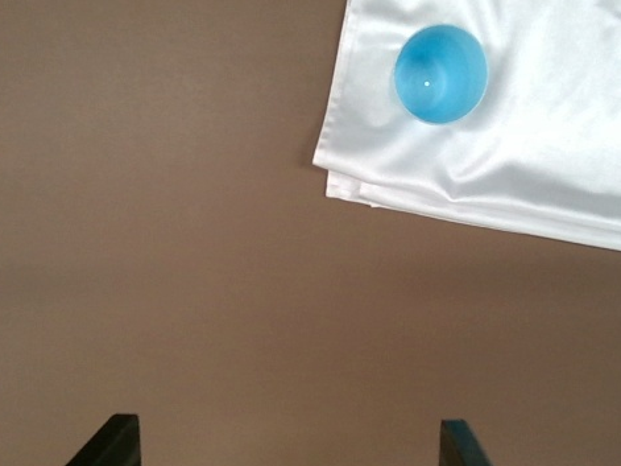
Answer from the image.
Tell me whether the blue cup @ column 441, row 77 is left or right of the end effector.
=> Right.
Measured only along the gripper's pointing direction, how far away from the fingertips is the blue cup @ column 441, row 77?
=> 27.1 cm.
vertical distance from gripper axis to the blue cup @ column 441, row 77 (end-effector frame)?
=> Up: 18.0 cm.
